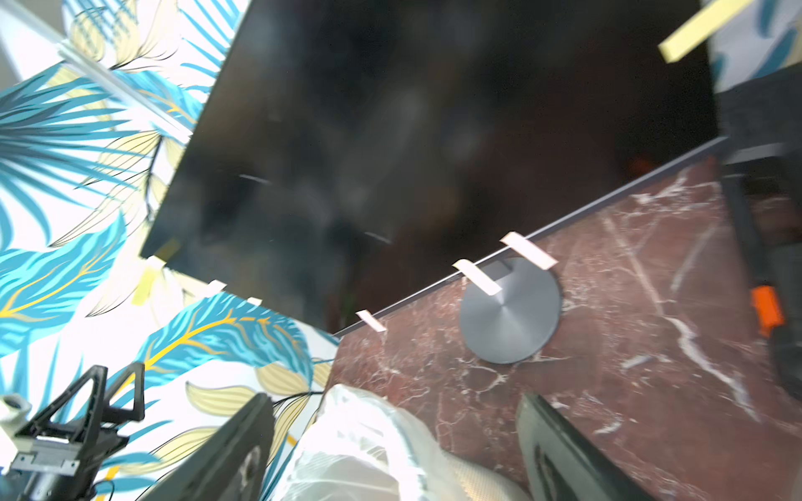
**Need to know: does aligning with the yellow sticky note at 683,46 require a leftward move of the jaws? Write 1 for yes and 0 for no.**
0

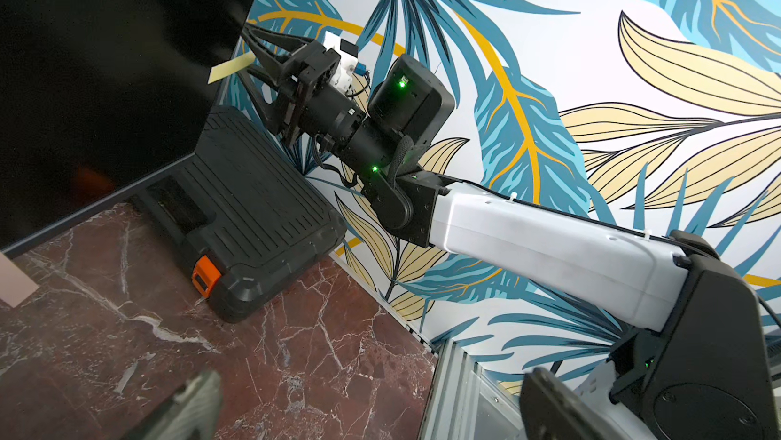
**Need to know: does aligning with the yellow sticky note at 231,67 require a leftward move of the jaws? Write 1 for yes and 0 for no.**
1

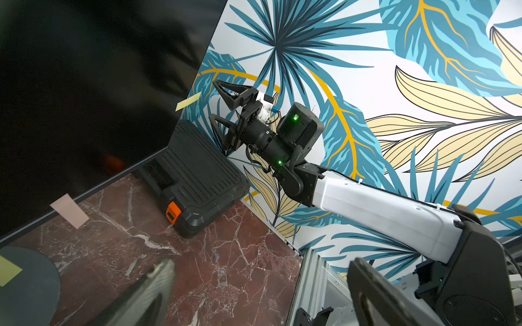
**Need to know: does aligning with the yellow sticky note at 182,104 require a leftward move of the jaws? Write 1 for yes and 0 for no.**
1

